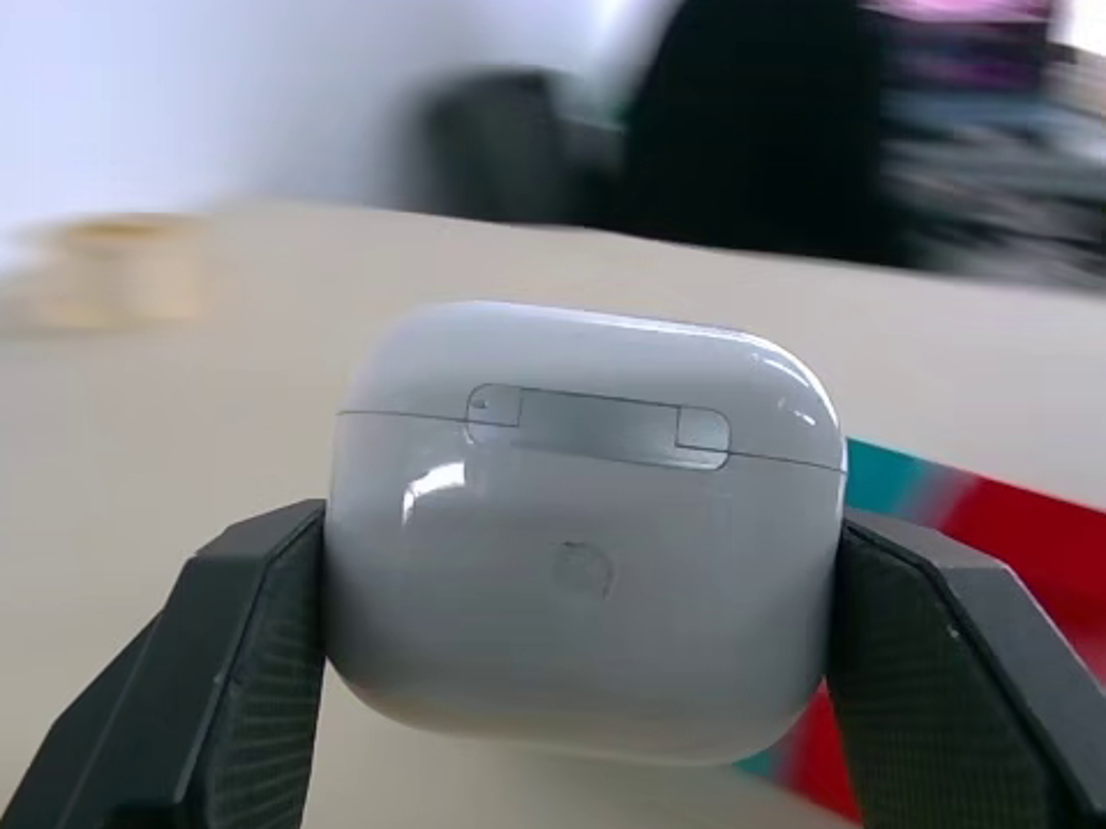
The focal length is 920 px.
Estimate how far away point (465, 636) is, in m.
0.090
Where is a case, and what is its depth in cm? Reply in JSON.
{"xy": [585, 527], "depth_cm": 8.9}
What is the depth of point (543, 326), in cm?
9.6
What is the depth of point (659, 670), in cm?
8.8
